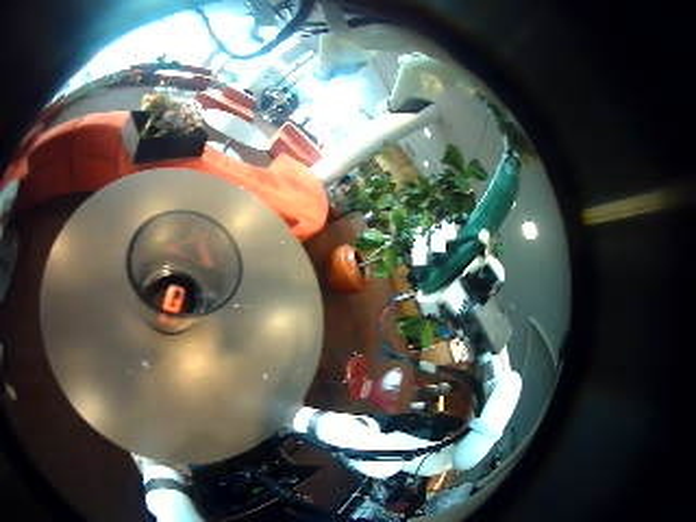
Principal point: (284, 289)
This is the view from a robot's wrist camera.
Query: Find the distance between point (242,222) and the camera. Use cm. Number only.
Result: 54.6
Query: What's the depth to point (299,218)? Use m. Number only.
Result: 1.078
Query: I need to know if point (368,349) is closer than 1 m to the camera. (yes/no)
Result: No
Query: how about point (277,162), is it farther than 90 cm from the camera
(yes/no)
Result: Yes
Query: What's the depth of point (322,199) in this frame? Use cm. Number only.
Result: 222.1
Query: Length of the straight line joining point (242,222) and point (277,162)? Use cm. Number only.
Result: 228.2
